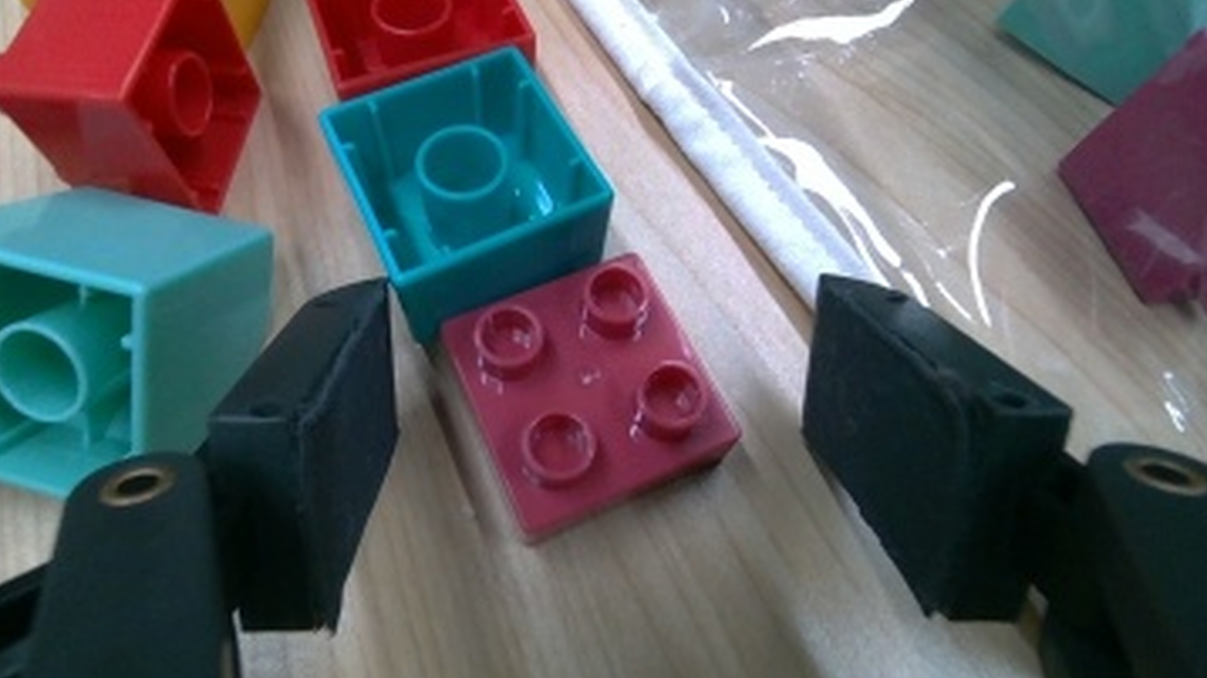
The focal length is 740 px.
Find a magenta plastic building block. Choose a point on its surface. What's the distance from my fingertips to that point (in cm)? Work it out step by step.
Where the fingertips would meet: pixel (599, 319), depth: about 11.2 cm
Magenta plastic building block: pixel (595, 399), depth: about 9.7 cm
Forward = object depth - fingertip depth = 9.7 - 11.2 = -1.5 cm
Right of the fingertips: about -0.2 cm
Down from the fingertips: about 1.0 cm
Distance = sqrt(forward^2 + right^2 + down^2) = sqrt((-1.5)^2 + (-0.2)^2 + 1.0^2) = 1.8 cm
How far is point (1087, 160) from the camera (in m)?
0.124
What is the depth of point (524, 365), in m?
0.095
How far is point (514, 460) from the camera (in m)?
0.093
